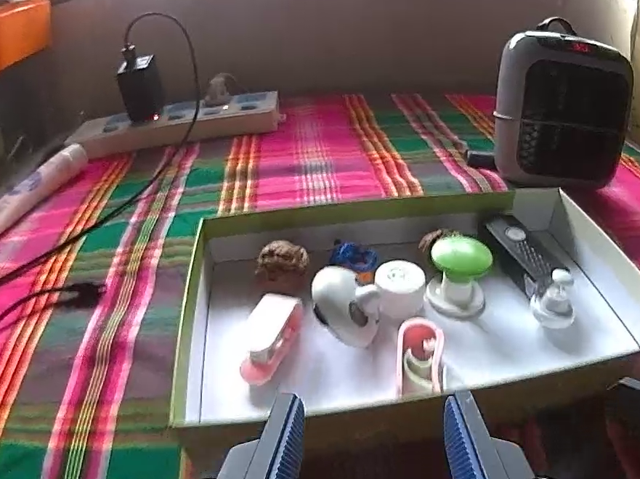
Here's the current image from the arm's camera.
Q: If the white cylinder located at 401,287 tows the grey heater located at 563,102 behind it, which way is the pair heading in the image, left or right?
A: left
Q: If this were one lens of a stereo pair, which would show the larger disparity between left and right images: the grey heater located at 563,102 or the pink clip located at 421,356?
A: the pink clip
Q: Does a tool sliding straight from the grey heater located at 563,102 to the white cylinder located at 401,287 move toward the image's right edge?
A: no
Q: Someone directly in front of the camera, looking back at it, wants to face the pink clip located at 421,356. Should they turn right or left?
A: left
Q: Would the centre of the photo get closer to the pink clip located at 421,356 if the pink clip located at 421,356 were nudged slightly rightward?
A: no
